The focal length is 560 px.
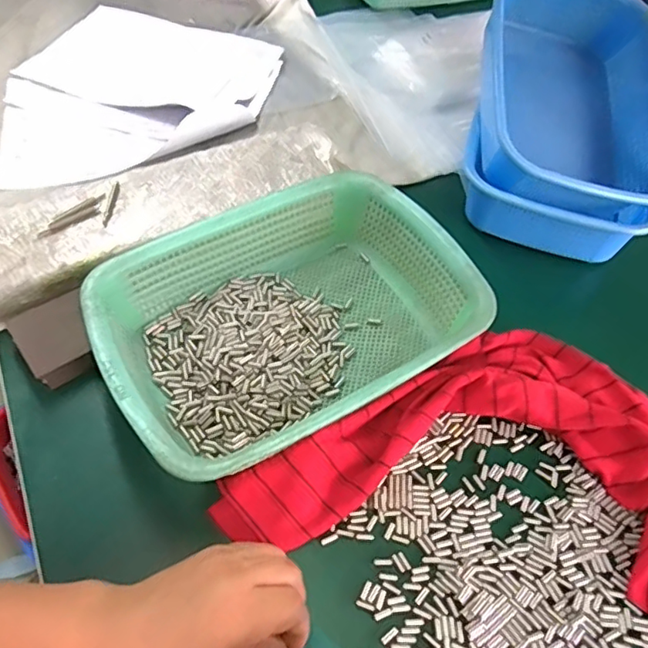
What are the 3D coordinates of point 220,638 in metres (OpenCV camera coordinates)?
(-0.058, 0.176, 0.312)

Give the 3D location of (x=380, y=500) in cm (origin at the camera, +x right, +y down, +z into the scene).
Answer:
(4.4, 13.8, 43.6)

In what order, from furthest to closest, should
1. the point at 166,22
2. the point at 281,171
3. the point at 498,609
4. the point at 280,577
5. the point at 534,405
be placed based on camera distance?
the point at 166,22, the point at 281,171, the point at 534,405, the point at 498,609, the point at 280,577

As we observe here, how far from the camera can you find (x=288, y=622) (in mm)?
336

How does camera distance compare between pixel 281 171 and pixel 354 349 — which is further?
pixel 281 171

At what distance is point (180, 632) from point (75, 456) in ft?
0.607

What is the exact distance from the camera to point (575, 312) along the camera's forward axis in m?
0.676

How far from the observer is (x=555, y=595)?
1.329ft

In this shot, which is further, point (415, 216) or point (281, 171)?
point (281, 171)

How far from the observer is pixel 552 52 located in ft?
2.223

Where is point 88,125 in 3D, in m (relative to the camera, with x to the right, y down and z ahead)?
(-0.283, -0.238, 0.670)

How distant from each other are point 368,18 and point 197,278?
582mm

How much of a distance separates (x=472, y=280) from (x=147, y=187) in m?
0.337

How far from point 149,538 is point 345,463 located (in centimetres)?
15.9

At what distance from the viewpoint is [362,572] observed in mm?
407

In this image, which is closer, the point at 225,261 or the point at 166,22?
the point at 225,261

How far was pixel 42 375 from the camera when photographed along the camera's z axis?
45.5 cm

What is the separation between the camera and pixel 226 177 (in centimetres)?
59.0

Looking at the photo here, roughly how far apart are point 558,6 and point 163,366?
0.602m

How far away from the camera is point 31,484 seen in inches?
16.59

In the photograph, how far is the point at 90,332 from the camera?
1.373 ft

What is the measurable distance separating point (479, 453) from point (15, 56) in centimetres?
76.1

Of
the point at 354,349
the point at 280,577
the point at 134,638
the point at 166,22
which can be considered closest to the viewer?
the point at 134,638
